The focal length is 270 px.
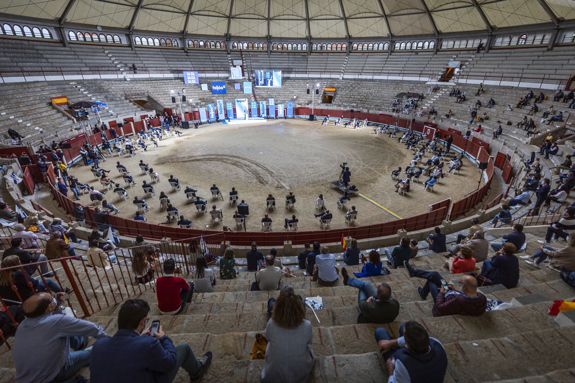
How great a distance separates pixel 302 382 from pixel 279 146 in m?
23.8

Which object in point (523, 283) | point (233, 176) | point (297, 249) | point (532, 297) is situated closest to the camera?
point (532, 297)

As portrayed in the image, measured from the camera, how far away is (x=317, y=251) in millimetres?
7789

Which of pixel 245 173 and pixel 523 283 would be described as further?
pixel 245 173

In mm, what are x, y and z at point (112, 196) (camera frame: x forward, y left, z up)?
(16391, 10622, -278)

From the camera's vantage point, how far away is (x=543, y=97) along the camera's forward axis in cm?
2445

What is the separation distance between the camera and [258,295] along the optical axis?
6195mm

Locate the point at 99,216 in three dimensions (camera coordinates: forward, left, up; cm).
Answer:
(1175, 817, -108)

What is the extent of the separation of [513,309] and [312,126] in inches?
1319

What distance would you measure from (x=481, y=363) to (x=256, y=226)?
34.4ft

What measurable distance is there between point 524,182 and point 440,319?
14198 mm

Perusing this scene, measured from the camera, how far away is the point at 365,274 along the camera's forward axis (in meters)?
6.96

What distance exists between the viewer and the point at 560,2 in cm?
2670

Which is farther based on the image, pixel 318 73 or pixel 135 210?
pixel 318 73

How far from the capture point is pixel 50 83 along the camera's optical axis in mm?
28438

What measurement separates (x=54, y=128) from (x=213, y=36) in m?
32.7

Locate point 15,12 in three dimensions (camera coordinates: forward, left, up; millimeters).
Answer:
(29094, 29182, 19274)

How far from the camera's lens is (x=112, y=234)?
9.95m

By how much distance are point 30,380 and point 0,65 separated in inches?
1446

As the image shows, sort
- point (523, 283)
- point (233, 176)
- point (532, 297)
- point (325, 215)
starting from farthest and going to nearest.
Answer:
1. point (233, 176)
2. point (325, 215)
3. point (523, 283)
4. point (532, 297)

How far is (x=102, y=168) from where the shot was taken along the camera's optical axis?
66.6 feet

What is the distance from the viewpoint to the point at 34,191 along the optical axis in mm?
15875

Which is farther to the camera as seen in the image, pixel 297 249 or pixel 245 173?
pixel 245 173
